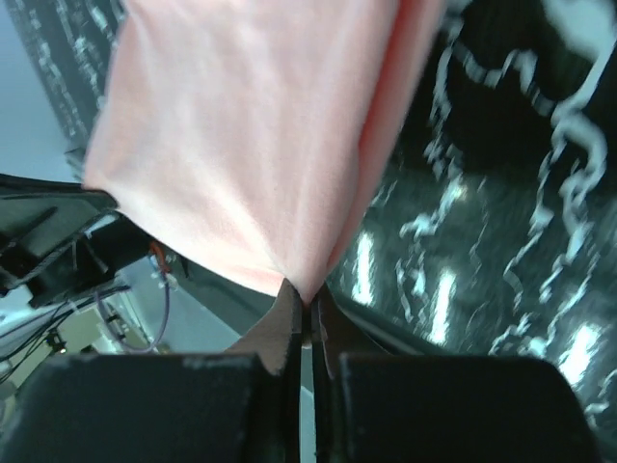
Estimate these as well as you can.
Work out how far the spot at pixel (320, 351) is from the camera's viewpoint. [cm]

roughly 7.8 centimeters

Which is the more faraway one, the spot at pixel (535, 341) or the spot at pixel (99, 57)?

the spot at pixel (99, 57)

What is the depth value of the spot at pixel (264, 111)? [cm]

roughly 20.1 centimeters

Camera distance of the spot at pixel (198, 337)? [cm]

roughly 60.9 centimeters

